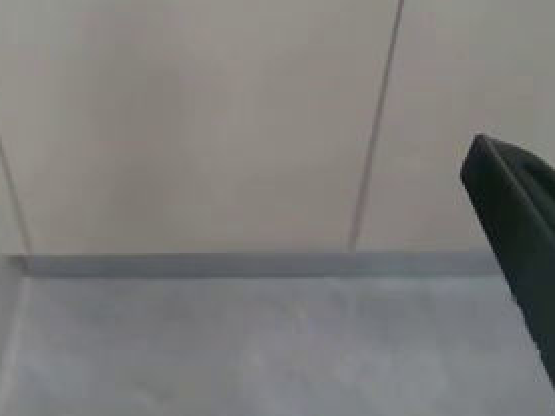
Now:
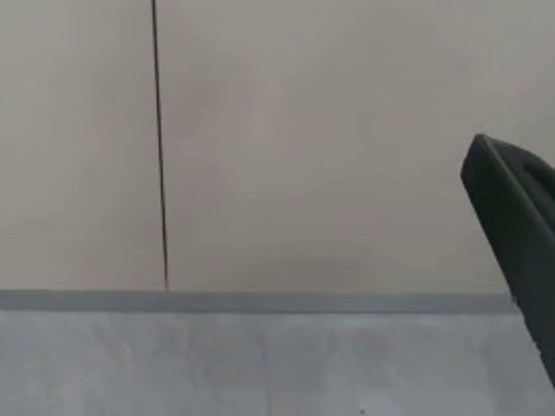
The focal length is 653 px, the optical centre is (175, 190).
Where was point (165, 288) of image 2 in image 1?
[344, 251]
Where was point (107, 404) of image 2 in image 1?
[287, 363]
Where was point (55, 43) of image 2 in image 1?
[307, 10]
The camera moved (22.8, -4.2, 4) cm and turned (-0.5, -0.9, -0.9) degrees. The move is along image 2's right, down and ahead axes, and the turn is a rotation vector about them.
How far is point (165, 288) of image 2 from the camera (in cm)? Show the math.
In image 1: (344, 251)
Lens distortion: small
Corrected for the turn = (344, 251) rotated by (0.5, 0.9, 0.9) degrees = (354, 248)
Parallax in x = 354 - 165 = 189 px
Pixels from centre = 354 - 175 = 179 px
Depth = (focal length × move right - pixels from centre × move ahead) / parallax = (653 × 22.8 - 179 × 4) / 189 = (14888.4 - 716) / 189 = 14172.4 / 189 = 75.0 cm
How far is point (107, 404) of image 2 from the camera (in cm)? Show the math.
In image 1: (287, 363)
Lens distortion: small
Corrected for the turn = (287, 363) rotated by (0.5, 0.9, 0.9) degrees = (295, 359)
Parallax in x = 295 - 107 = 188 px
Pixels from centre = 295 - 175 = 120 px
Depth = (focal length × move right - pixels from centre × move ahead) / parallax = (653 × 22.8 - 120 × 4) / 188 = (14888.4 - 480) / 188 = 14408.4 / 188 = 76.6 cm
